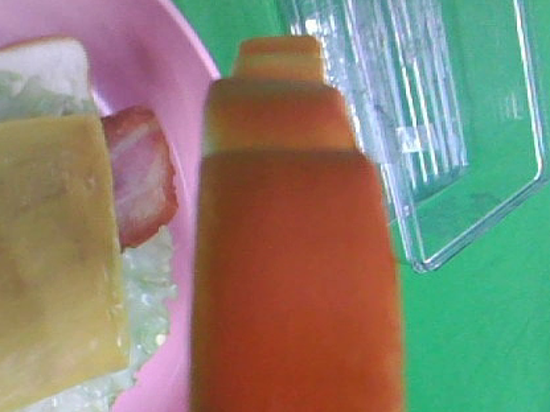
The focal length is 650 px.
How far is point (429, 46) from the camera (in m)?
0.353
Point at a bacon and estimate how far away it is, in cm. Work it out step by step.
Pixel: (143, 169)
Edge pixels: (132, 107), (151, 235)
Size in pixels = √((151 − 132)² + (235 − 107)²) = 129 px
Actual size ≈ 4.2 cm
Distance = focal length × actual size ÷ size in pixels = 650 × 4.2 ÷ 129 = 21.2 cm
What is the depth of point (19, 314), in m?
0.185
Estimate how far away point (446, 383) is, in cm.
40.4
